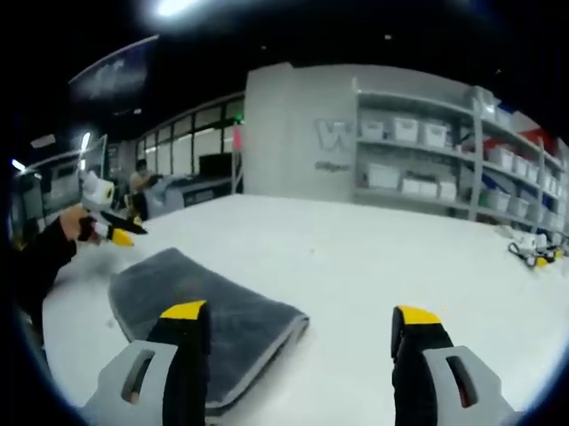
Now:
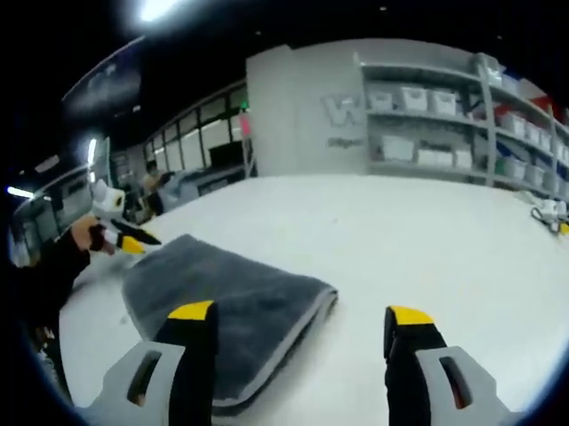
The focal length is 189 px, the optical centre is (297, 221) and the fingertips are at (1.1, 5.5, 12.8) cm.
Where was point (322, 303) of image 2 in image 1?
[294, 329]
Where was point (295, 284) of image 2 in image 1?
[273, 309]
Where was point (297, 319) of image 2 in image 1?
[273, 339]
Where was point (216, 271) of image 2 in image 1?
[201, 288]
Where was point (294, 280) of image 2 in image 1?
[272, 305]
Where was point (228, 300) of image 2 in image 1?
[213, 317]
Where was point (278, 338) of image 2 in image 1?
[257, 353]
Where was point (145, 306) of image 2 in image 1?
[134, 315]
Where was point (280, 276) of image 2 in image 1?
[259, 301]
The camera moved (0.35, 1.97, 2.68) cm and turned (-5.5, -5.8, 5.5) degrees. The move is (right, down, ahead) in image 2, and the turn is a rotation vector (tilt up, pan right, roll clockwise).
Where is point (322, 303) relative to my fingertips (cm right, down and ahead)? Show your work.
Same point in image 1: (294, 329)
Lens distortion: too large to triangulate
Depth by eye ~ 17.1 cm
Right of the camera ~ 2.4 cm
Down from the camera ~ 8.1 cm
From the fingertips = (right, down, depth) - fingertips = (2.4, 8.1, 17.1) - (1.1, 5.5, 12.8) = (1.3, 2.6, 4.3) cm
If I closed now, would that point be between the fingertips? no
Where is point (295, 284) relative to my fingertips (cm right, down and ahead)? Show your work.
Same point in image 1: (273, 309)
Lens distortion: small
Corrected for the turn = (273, 309) rotated by (5.5, 5.8, -5.5) degrees = (300, 288)
Parallax in x = 300 - 295 = 5 px, too small to triangulate
Depth by eye ~ 19.6 cm
Right of the camera ~ -0.2 cm
Down from the camera ~ 6.8 cm
From the fingertips = (right, down, depth) - fingertips = (-0.2, 6.8, 19.6) - (1.1, 5.5, 12.8) = (-1.3, 1.3, 6.8) cm
If I closed now, would that point be between the fingertips? no
